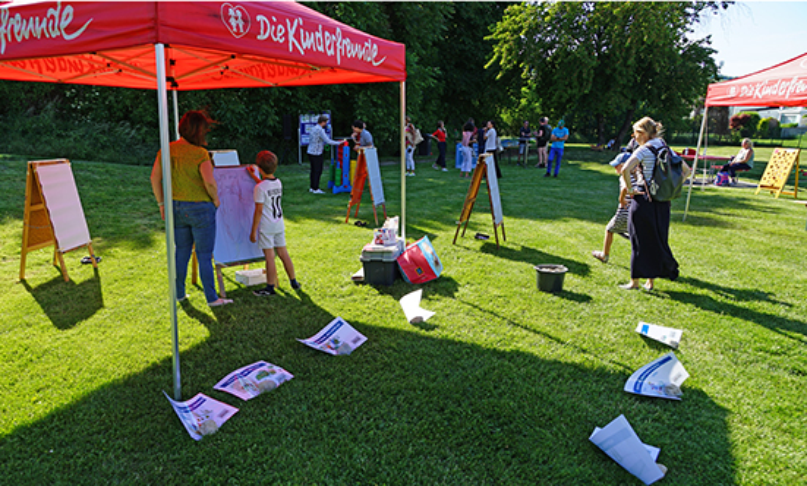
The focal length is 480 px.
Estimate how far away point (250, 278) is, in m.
5.69
